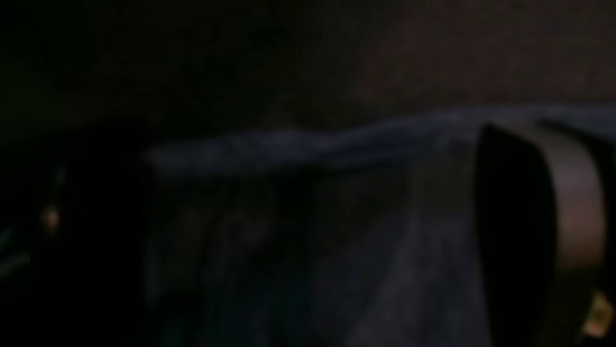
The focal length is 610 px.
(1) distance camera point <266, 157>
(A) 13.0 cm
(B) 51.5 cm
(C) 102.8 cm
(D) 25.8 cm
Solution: (A) 13.0 cm
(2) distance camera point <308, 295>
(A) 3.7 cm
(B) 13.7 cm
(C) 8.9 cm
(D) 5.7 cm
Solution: (B) 13.7 cm
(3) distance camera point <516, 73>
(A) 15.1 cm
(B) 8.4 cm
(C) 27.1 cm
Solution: (A) 15.1 cm
